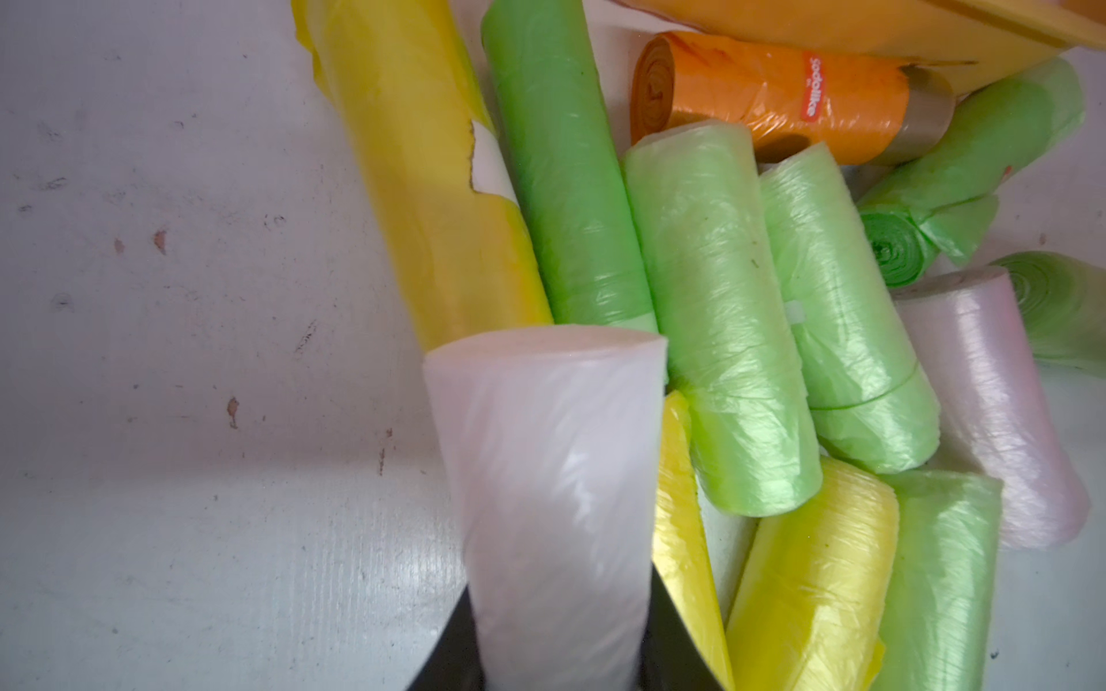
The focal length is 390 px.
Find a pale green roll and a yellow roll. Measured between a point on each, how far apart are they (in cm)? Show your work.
Pale green roll: pixel (735, 368), depth ≈ 14.5 cm
Yellow roll: pixel (808, 608), depth ≈ 15.9 cm
Difference across the image ≈ 10.0 cm
Depth difference = 15.9 - 14.5 = 1.4 cm
Total distance = sqrt(difference across the image^2 + depth difference^2) = sqrt(10.0^2 + 1.4^2) = 10.1 cm
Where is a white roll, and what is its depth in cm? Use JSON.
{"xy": [566, 586], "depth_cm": 5.3}
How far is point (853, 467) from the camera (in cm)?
17.4
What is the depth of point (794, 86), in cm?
16.0
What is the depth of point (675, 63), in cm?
14.8
